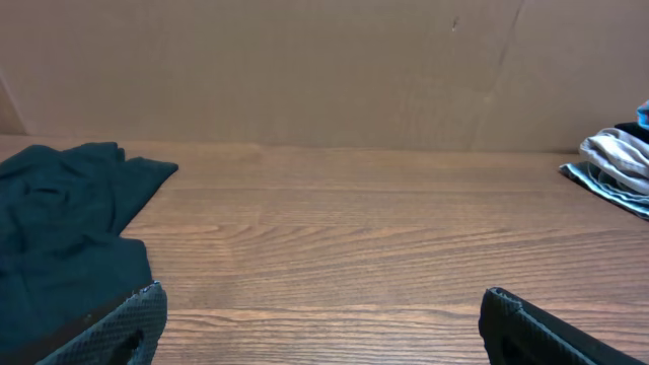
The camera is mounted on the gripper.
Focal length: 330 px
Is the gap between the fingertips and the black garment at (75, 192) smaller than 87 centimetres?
yes
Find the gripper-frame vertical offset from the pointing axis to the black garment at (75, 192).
down 11.6 centimetres
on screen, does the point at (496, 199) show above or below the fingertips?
above
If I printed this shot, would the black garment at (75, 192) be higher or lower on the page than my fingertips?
higher
